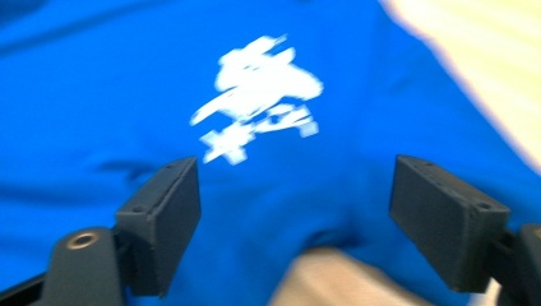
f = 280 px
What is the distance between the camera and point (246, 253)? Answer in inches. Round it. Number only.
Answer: 5
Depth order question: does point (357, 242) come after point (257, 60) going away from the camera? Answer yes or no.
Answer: No
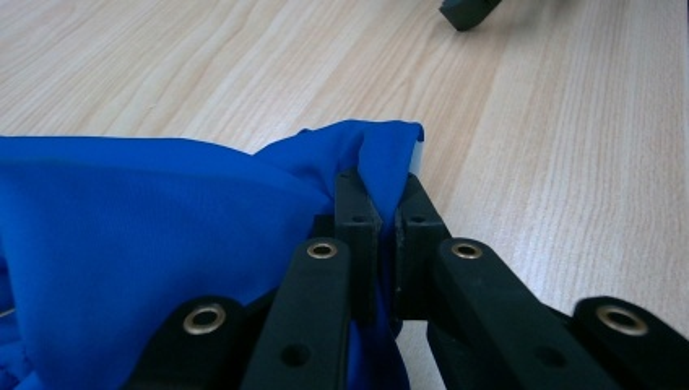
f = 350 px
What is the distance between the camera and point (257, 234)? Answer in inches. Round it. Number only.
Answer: 5
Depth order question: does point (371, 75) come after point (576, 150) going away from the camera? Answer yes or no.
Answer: Yes
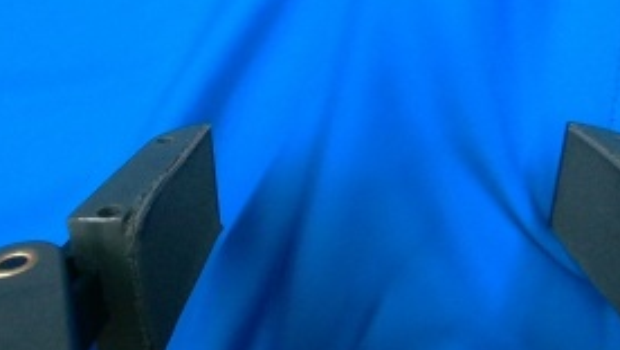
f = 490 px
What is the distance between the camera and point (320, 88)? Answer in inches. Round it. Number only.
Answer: 6
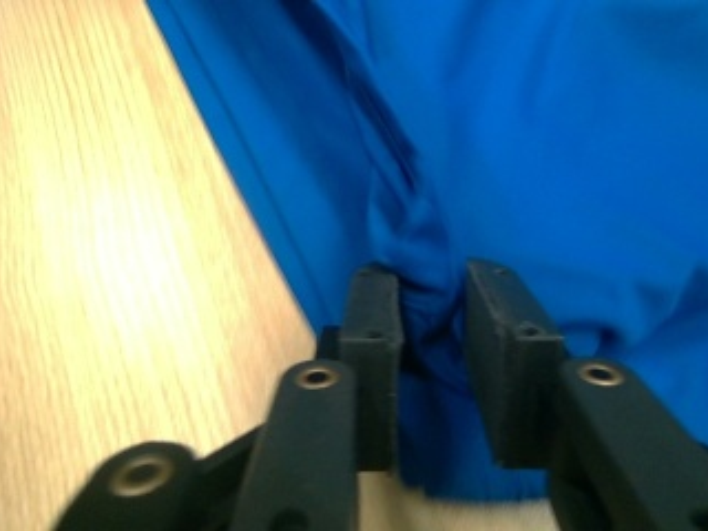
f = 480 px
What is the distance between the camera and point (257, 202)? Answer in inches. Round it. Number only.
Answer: 4
